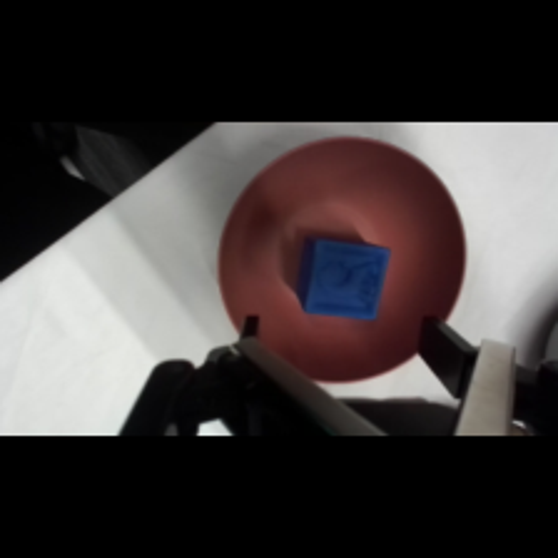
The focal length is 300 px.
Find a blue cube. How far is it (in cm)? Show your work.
Position in the image: (345, 277)
Edges: (336, 315), (347, 243)
Apparent span = √((347 - 336)² + (315 - 243)²) = 73 px
Physical span ≈ 5.3 cm
Distance from the camera = focal length × physical span / apparent span = 300 × 5.3 / 73 = 21.8 cm
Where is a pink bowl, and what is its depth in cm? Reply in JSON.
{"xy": [262, 225], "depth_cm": 24.2}
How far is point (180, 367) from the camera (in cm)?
10.0
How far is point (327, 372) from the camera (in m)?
0.229
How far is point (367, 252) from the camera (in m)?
0.213
